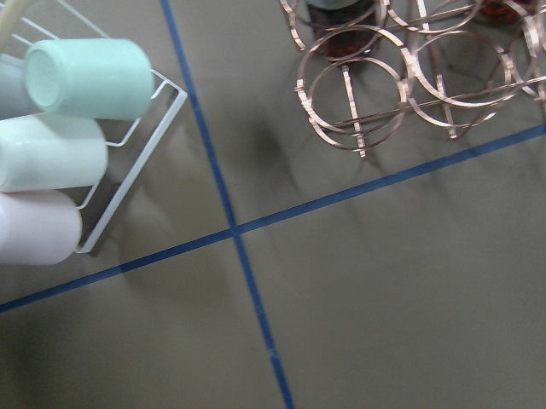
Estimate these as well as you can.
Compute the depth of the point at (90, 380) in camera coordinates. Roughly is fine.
47 centimeters
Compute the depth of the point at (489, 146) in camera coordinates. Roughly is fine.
39 centimeters
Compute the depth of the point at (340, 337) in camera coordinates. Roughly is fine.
41 centimeters
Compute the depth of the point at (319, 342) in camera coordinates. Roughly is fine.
41 centimeters
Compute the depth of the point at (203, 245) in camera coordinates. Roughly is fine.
44 centimeters
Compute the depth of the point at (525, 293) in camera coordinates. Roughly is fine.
37 centimeters
